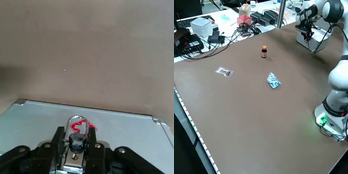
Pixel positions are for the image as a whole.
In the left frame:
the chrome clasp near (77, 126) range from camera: 0.183 m.
